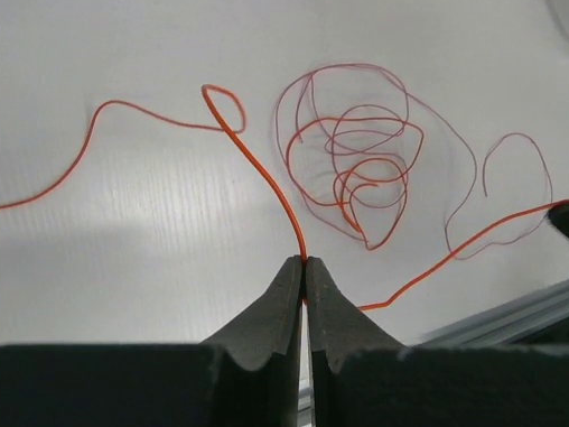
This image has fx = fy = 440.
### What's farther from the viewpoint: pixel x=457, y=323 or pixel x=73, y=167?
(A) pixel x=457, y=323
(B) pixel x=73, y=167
A

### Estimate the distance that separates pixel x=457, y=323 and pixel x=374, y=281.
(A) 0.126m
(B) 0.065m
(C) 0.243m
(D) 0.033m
A

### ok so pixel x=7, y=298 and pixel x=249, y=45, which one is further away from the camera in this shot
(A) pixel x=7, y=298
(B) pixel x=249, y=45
B

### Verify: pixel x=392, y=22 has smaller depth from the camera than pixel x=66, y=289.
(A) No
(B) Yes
A

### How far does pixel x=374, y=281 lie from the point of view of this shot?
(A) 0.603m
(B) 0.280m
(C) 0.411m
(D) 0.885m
C

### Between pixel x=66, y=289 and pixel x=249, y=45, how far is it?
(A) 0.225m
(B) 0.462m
A

